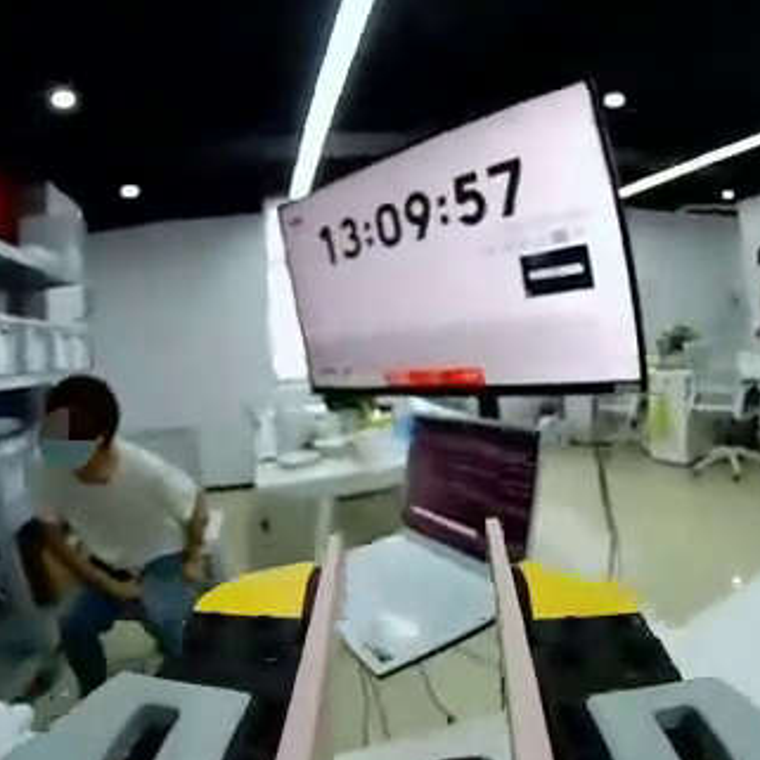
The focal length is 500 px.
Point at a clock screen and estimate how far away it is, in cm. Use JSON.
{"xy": [458, 247], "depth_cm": 63.2}
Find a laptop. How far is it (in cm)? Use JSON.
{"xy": [458, 488], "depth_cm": 77.4}
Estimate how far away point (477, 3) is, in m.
2.165
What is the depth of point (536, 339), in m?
0.584
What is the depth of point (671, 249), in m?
5.327
